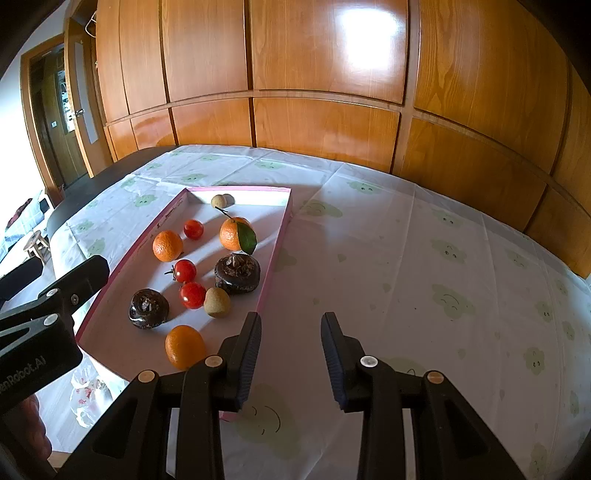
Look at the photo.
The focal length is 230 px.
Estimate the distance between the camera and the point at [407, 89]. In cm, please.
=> 31 centimeters
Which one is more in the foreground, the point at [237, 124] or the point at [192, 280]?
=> The point at [192, 280]
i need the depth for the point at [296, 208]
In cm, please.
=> 34 centimeters
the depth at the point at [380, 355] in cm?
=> 18 centimeters
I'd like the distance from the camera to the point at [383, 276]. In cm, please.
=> 25 centimeters
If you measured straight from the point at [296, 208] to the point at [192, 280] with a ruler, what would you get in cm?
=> 19 centimeters
